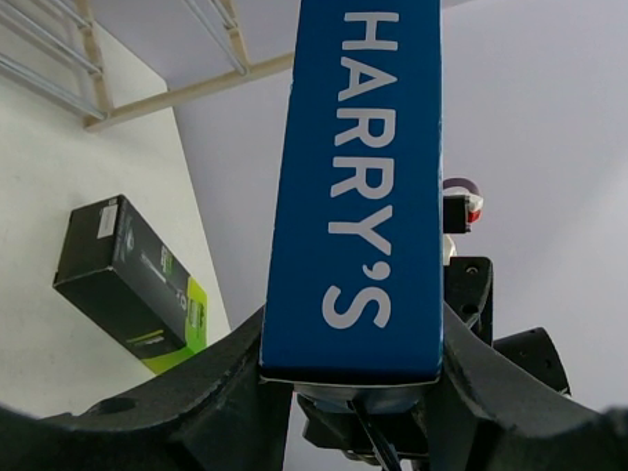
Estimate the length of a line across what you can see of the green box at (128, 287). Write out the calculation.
Real span ≈ 10.9 cm
Endpoints: (91, 319), (171, 252)
Apparent span = √((171 - 91)² + (319 - 252)²) = 104 px
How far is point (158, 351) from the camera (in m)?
0.557
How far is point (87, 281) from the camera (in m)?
0.466
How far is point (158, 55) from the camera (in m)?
0.825
